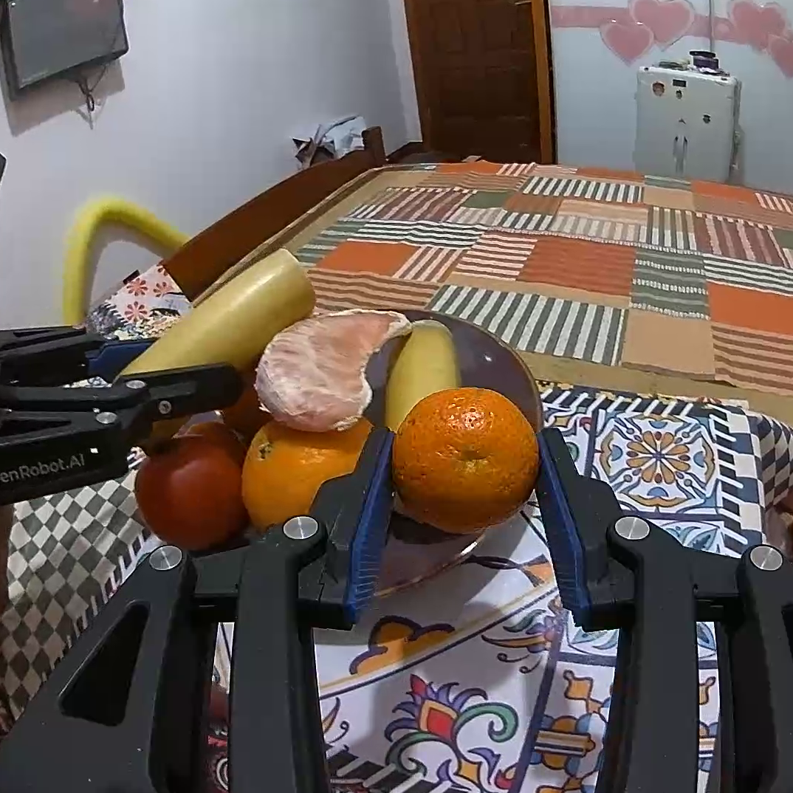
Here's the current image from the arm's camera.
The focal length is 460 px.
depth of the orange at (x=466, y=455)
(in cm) 10.0
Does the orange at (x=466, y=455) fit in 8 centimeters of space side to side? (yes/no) yes
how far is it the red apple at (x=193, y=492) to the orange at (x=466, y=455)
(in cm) 11.4
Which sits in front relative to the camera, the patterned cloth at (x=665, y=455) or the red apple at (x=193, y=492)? red apple
